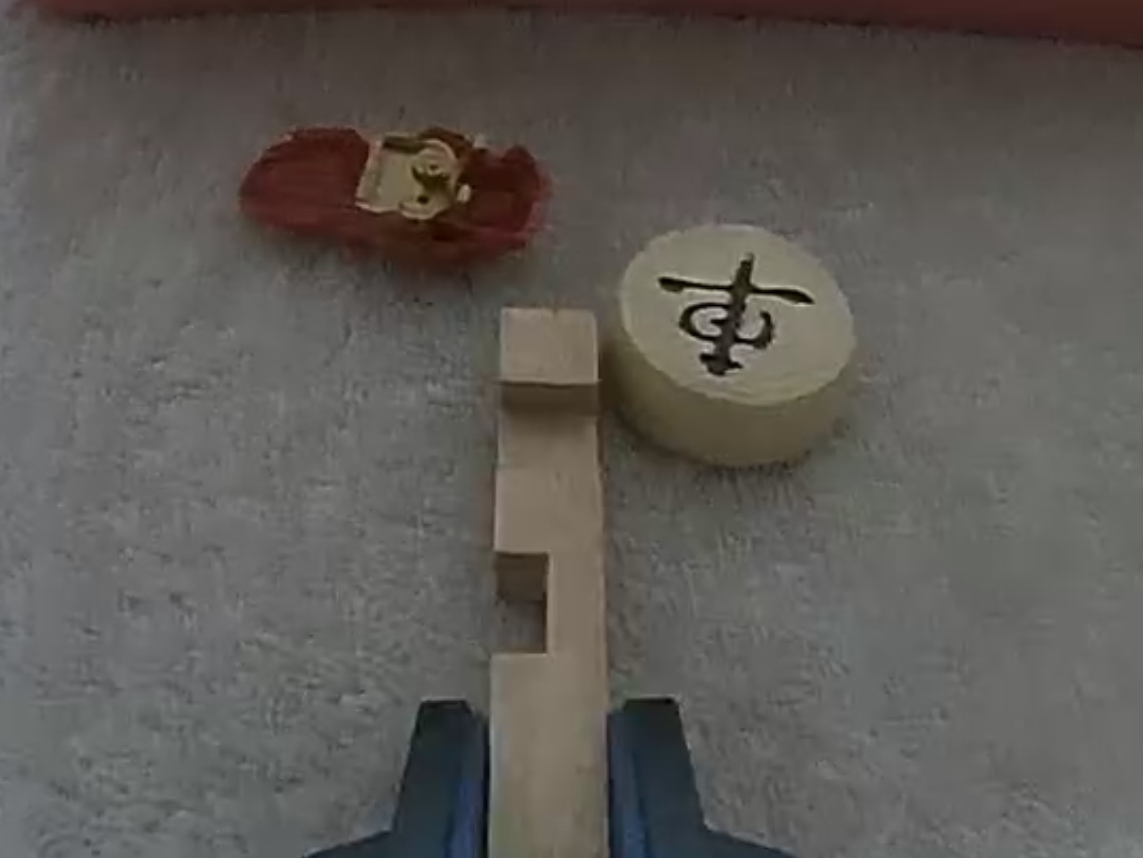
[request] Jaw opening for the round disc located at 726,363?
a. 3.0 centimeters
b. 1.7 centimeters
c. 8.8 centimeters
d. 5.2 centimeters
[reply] a
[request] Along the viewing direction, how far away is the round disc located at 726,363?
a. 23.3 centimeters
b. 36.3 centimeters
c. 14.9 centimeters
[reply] c
